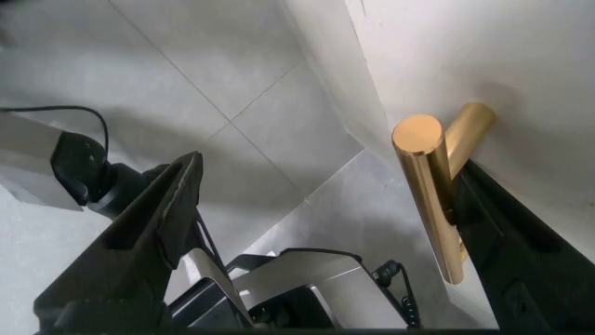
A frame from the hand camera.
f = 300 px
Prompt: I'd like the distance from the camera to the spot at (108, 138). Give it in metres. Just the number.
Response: 0.68

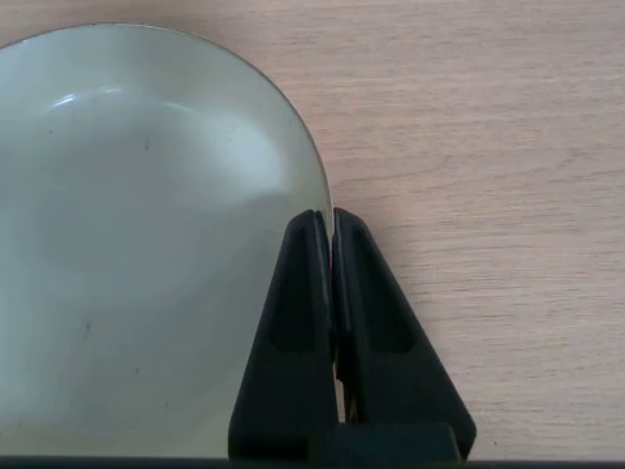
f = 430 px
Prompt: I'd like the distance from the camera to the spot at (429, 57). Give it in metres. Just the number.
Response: 0.18

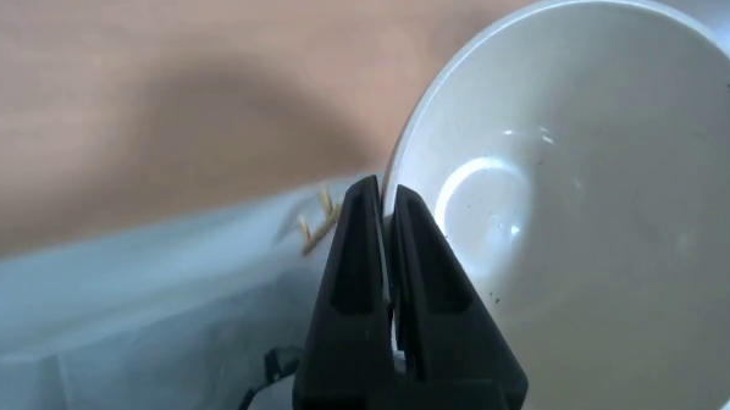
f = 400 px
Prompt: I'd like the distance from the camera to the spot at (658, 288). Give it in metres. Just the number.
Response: 0.17

